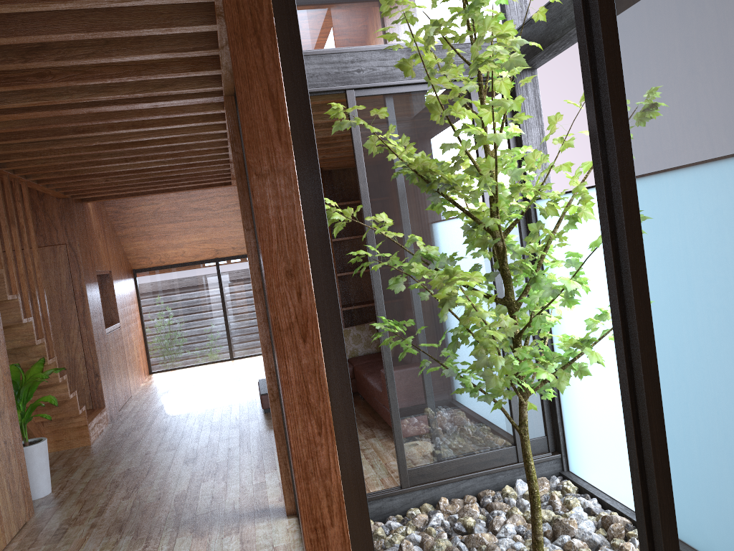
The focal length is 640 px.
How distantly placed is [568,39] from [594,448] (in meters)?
2.17

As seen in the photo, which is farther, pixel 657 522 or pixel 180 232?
pixel 180 232

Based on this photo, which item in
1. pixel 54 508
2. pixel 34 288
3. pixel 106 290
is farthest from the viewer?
pixel 106 290

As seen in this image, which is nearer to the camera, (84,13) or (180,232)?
(84,13)

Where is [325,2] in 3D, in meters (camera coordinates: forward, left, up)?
(3.50, 0.28, 1.52)

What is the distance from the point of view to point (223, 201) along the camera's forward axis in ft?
27.5

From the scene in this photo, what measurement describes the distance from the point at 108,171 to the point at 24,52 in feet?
9.08

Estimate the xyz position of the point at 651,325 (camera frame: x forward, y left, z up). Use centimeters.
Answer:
(159, -69, -12)

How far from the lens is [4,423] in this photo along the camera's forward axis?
384 centimetres

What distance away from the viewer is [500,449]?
3.76 m

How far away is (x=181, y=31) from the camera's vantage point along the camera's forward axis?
7.84ft

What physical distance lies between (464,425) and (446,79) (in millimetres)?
2094

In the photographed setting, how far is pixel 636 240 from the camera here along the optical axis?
5.19 ft

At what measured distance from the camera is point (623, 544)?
279 centimetres

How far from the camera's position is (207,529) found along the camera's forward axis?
3465mm

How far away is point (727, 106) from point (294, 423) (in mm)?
1356

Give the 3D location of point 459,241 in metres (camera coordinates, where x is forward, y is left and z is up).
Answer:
(3.69, -0.48, 0.22)

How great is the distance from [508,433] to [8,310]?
3455mm

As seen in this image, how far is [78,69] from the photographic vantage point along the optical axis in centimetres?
279

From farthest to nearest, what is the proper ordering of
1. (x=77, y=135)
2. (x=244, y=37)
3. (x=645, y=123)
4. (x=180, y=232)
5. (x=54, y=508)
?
(x=180, y=232) → (x=54, y=508) → (x=77, y=135) → (x=645, y=123) → (x=244, y=37)

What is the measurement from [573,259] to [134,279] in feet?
26.6

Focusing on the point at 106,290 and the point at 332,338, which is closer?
the point at 332,338

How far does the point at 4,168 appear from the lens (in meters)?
4.45
